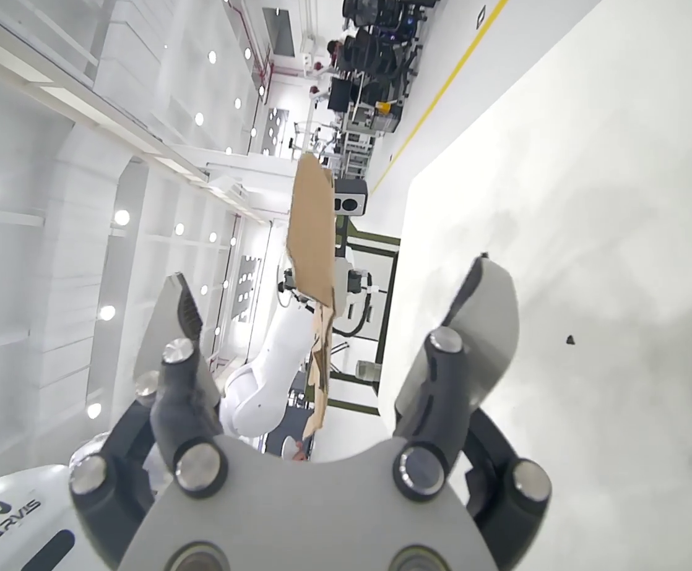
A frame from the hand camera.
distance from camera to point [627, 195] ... 199 millimetres
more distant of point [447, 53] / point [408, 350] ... point [447, 53]
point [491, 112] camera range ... 388 millimetres
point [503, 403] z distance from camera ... 308 millimetres
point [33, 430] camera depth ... 3369 millimetres
